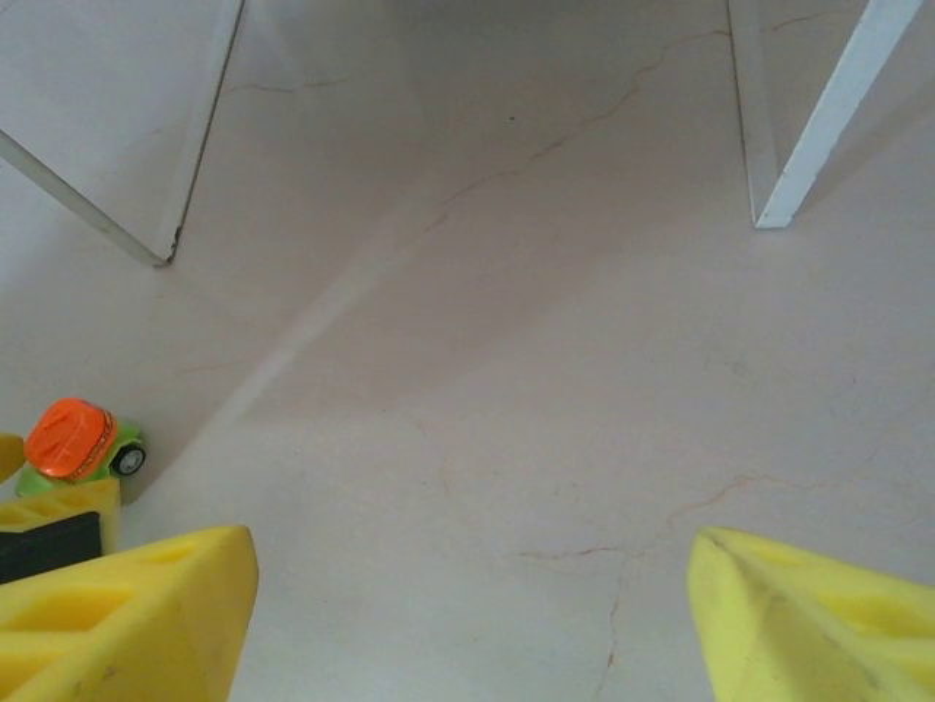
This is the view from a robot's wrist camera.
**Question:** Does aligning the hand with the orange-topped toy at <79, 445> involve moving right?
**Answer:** no

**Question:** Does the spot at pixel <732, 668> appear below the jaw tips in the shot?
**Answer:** yes

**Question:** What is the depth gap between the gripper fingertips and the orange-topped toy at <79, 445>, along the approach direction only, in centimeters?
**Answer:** 10.9 cm

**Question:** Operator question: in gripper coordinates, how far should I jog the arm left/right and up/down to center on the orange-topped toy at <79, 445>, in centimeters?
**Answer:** left: 15.0 cm; down: 5.8 cm

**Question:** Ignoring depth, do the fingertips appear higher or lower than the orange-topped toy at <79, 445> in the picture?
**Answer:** lower

